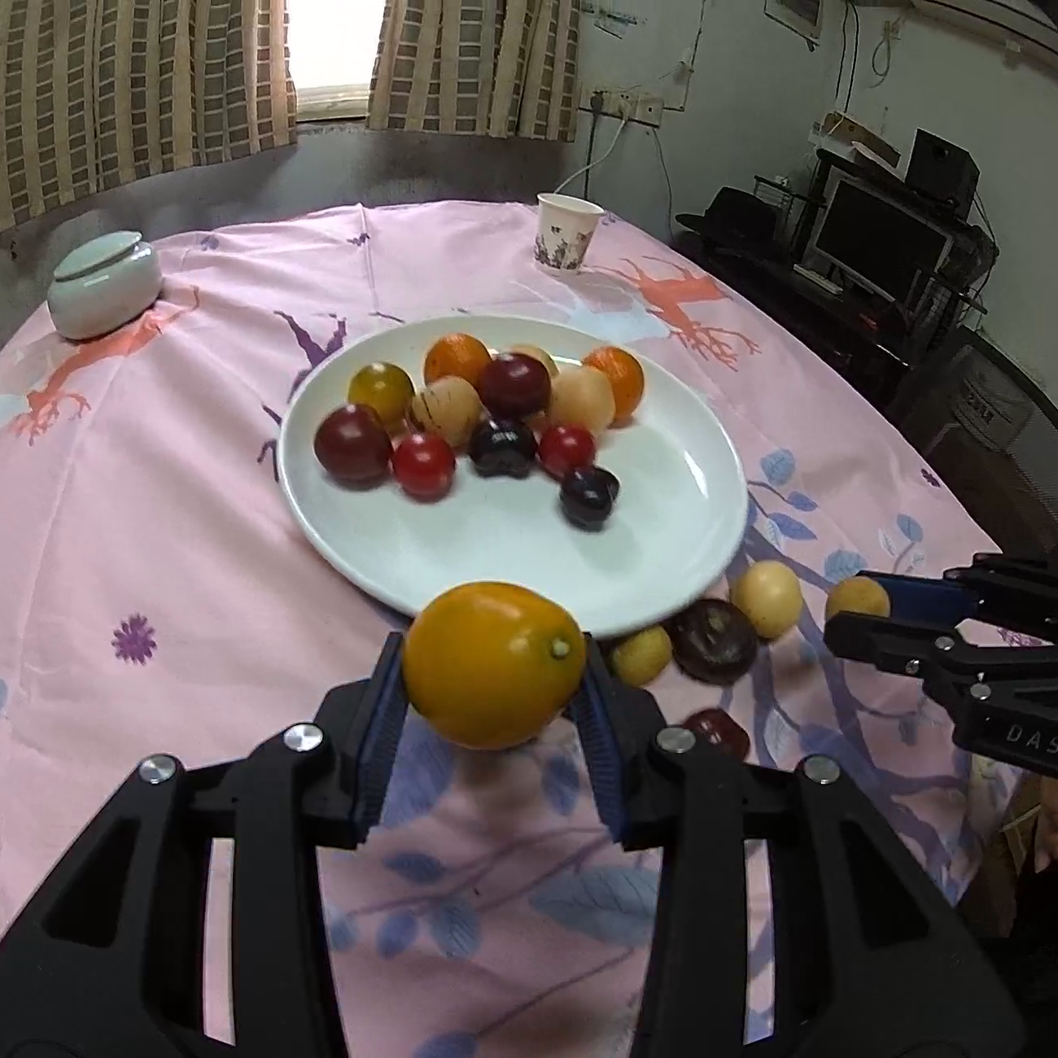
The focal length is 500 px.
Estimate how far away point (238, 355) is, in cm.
34.6
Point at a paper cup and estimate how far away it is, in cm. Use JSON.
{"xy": [567, 233], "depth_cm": 45.6}
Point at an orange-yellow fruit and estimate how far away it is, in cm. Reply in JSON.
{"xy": [494, 664], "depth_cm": 9.2}
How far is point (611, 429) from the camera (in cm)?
31.1
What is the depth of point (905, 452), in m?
0.347
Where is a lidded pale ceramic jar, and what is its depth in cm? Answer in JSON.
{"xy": [103, 286], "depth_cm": 34.4}
